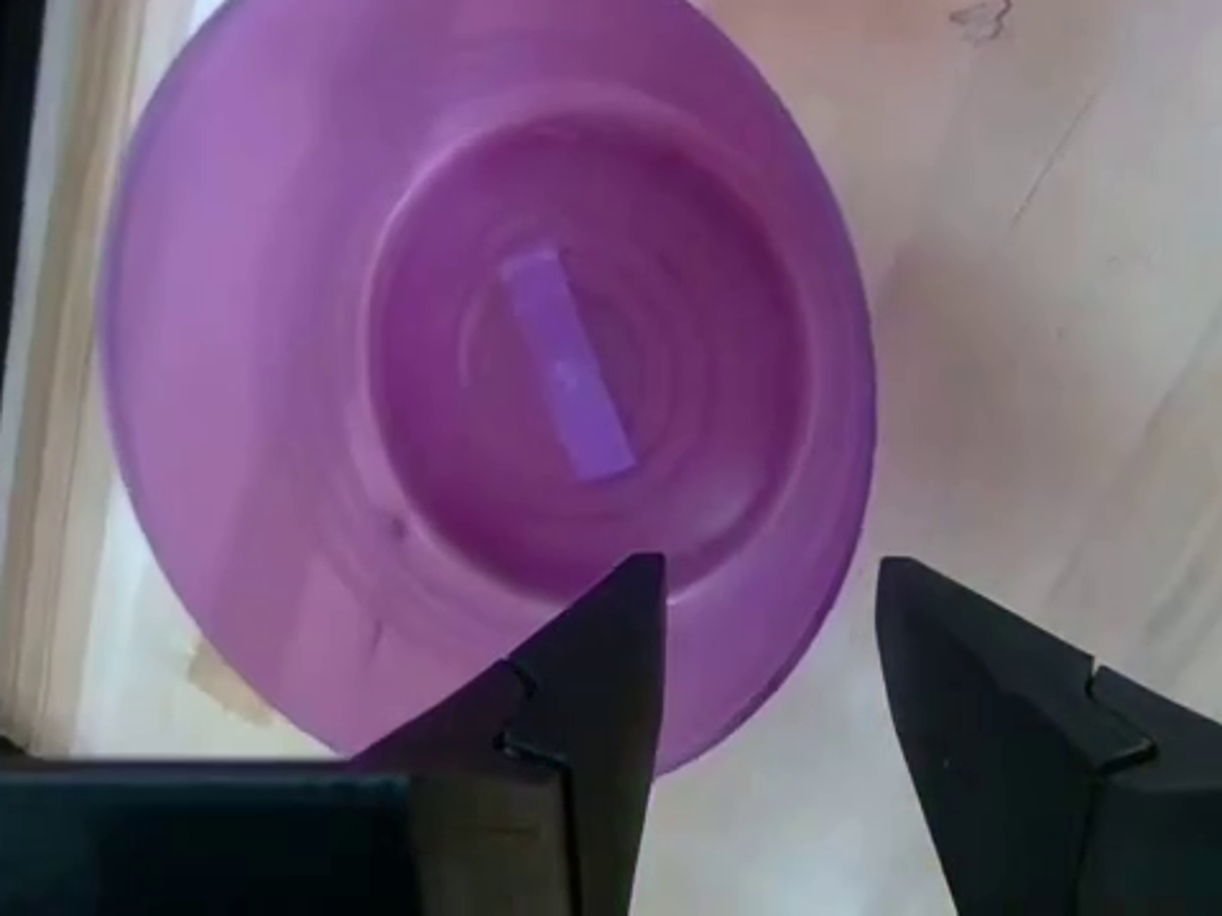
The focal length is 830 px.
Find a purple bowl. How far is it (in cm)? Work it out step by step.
Location: (480, 381)
Opposite edges: (105, 386), (873, 386)
Apparent size = 873 - 105 = 768 px
Actual size ≈ 14.5 cm
Depth = focal length × actual size / apparent size = 830 × 14.5 / 768 = 15.7 cm
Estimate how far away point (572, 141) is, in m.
0.141
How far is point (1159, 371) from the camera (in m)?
0.127
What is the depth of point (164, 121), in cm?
15.0
